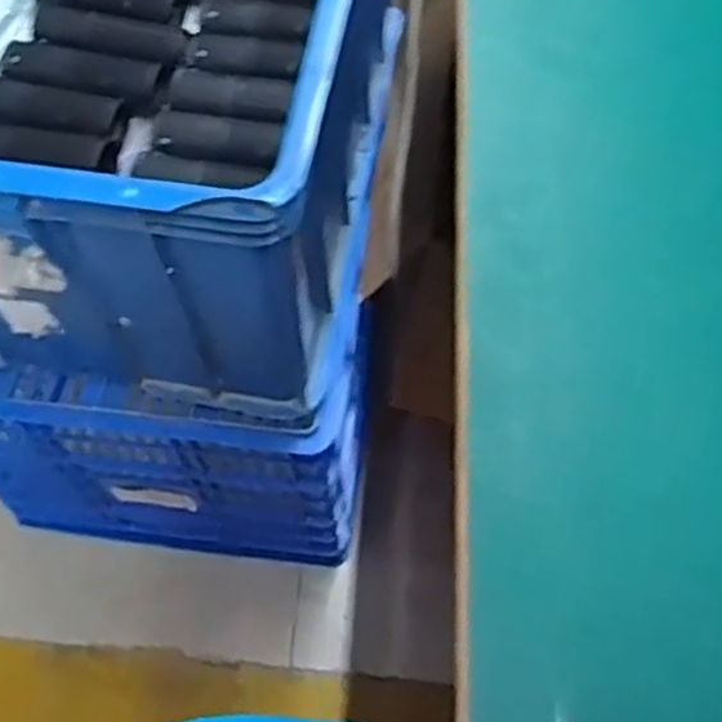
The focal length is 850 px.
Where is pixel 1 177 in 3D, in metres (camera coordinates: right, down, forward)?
(-0.216, -0.110, 0.487)

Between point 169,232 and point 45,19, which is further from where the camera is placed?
point 45,19

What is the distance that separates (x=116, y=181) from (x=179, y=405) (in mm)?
342

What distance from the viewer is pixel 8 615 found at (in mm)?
1162

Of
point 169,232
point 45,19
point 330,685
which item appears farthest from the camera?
point 330,685

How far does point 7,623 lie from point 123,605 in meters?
0.157

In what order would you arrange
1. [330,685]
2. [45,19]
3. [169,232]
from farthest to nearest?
[330,685] > [45,19] > [169,232]

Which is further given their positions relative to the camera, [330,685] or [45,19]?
[330,685]

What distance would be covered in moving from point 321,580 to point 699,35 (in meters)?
0.798

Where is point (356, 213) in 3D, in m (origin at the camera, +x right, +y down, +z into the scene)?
(-0.006, -0.158, 0.880)

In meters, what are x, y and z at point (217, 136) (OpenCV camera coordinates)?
(-0.132, -0.206, 0.744)

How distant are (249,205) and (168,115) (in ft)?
0.957

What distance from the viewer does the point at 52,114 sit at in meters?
0.759

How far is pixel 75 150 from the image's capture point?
2.443ft

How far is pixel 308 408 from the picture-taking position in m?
0.787

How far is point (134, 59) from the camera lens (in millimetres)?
787

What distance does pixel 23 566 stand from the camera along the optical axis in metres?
1.171

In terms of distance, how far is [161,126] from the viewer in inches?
29.39

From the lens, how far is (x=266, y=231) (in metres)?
0.527

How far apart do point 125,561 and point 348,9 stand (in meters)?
0.831

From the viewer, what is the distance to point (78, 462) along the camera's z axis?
93.5cm

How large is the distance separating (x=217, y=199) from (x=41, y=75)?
401 millimetres
